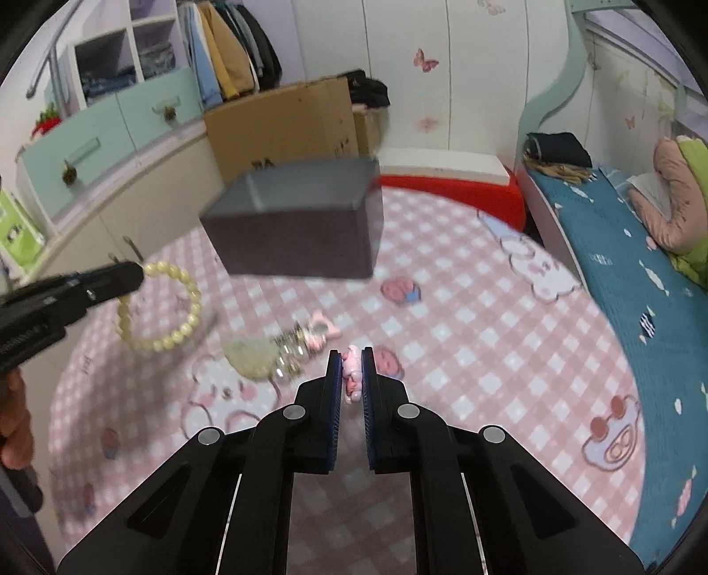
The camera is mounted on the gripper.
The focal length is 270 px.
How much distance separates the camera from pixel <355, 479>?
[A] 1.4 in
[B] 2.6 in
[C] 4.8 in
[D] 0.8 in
[C] 4.8 in

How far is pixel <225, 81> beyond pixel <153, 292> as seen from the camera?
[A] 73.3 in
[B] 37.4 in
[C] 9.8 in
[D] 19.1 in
[D] 19.1 in

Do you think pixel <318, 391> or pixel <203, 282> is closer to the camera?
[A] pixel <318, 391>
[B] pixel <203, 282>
[A] pixel <318, 391>

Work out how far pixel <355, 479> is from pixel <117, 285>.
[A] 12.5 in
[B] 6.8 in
[B] 6.8 in

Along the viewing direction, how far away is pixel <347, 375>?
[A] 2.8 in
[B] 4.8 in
[B] 4.8 in

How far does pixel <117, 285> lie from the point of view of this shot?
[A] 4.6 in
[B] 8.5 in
[A] 4.6 in

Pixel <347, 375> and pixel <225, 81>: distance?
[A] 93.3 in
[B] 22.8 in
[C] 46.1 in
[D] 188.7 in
[C] 46.1 in

